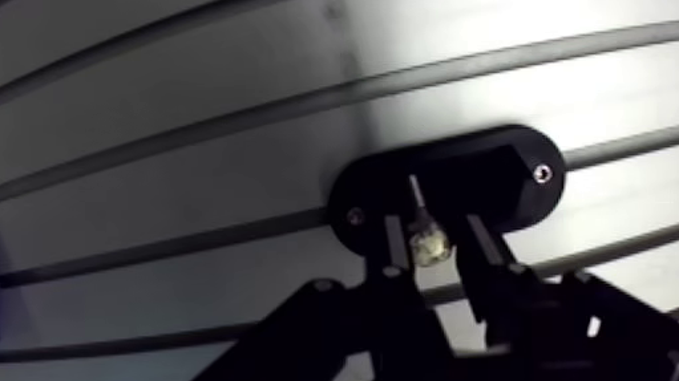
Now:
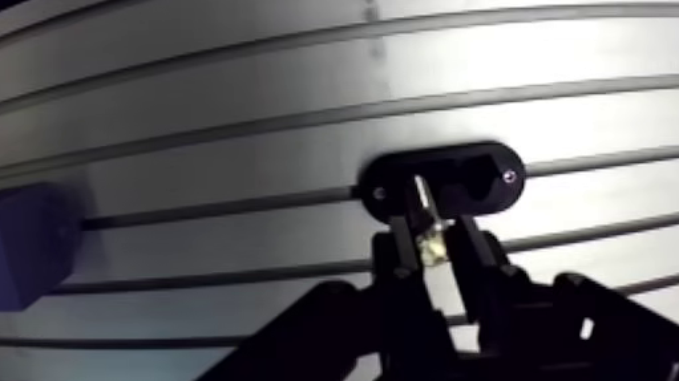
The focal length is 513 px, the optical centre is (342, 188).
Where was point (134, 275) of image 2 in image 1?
[67, 338]
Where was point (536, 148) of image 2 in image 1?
[576, 128]
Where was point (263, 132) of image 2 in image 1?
[192, 142]
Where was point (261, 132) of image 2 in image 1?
[188, 143]
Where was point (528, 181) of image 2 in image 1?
[569, 176]
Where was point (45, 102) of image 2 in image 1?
out of view
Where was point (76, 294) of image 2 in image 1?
[8, 362]
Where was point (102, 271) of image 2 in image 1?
[32, 334]
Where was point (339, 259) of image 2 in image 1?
hidden
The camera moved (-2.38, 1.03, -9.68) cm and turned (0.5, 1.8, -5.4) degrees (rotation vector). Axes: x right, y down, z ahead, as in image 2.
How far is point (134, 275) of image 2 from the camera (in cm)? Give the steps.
Match in image 1: (67, 338)
Lens distortion: too large to triangulate
Estimated depth ≈ 34.7 cm
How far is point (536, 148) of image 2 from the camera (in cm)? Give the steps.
Match in image 1: (576, 128)
Lens distortion: too large to triangulate
Estimated depth ≈ 31.0 cm
